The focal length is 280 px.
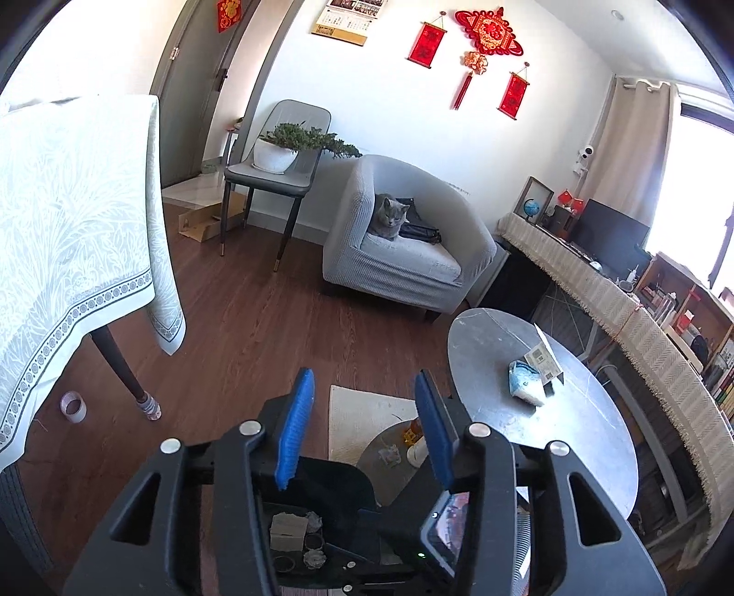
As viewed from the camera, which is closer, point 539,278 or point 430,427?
point 430,427

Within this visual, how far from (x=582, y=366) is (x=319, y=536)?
732 millimetres

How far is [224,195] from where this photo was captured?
3.736 ft

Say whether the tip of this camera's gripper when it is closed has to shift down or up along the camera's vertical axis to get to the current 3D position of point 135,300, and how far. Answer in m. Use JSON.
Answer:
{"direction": "up", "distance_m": 0.040}

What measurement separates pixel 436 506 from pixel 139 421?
77.0cm

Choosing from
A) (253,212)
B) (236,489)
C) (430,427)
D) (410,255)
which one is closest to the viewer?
(236,489)

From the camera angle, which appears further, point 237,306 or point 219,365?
point 237,306

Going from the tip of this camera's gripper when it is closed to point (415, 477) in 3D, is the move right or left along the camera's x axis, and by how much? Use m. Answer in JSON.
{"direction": "right", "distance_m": 0.034}

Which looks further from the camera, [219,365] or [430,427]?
[219,365]

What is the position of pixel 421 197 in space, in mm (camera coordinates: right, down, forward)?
(323, -600, 1497)

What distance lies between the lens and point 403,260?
1.163 meters

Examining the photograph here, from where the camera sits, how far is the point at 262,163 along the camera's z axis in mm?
1162

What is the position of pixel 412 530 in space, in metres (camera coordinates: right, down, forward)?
(0.025, 0.117, 0.109)

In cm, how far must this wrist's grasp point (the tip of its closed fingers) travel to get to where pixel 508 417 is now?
25.6

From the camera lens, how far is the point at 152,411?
0.530 meters

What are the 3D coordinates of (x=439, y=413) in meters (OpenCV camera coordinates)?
(0.027, 0.039, 0.092)

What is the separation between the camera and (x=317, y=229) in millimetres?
1709

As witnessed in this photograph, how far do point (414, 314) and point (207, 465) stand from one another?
4.727 feet

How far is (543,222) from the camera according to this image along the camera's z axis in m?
1.648

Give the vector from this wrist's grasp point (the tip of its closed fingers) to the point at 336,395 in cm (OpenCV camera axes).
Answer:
(-8.9, 26.1, 74.4)

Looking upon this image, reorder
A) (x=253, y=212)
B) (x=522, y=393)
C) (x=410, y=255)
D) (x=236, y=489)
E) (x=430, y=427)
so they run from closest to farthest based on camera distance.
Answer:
(x=236, y=489) < (x=430, y=427) < (x=522, y=393) < (x=410, y=255) < (x=253, y=212)

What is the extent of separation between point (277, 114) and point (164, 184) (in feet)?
4.124

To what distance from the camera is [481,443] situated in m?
0.072

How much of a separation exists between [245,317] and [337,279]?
0.427 meters

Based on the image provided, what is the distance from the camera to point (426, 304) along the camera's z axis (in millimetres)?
1315

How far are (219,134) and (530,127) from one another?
2680 millimetres

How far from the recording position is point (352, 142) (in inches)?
56.38
